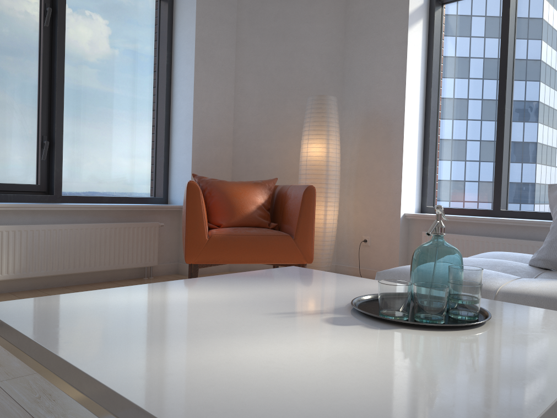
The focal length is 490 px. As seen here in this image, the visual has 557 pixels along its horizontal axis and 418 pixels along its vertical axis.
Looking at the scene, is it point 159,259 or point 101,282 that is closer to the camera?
point 101,282

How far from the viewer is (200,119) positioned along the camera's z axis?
13.8ft

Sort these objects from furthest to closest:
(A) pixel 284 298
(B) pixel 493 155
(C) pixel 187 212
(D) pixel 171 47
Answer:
1. (D) pixel 171 47
2. (B) pixel 493 155
3. (C) pixel 187 212
4. (A) pixel 284 298

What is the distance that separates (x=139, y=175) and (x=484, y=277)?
10.5 ft

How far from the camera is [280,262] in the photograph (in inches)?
129

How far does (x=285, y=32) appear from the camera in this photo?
4457 millimetres

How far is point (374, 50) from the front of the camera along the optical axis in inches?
167

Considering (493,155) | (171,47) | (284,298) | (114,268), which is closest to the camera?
(284,298)

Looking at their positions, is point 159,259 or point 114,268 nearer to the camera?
point 114,268

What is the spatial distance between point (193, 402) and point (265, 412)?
99 millimetres

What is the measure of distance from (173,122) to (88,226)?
1.27 meters

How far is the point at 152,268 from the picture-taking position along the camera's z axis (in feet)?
13.2

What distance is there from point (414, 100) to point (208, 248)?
2.21 meters

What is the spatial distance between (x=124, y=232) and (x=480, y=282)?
314 centimetres

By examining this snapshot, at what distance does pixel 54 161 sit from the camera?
3.68m

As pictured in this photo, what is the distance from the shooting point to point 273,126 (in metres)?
4.48

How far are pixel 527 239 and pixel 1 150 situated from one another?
3846mm

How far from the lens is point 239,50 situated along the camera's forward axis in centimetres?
445

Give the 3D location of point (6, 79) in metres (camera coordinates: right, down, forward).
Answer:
(-1.97, -0.94, 3.53)

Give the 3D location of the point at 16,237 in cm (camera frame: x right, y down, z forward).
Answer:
(-173, 19, 323)

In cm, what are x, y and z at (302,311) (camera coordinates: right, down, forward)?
(6, 25, 117)

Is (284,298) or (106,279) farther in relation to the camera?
(106,279)

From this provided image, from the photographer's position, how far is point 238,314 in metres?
1.12
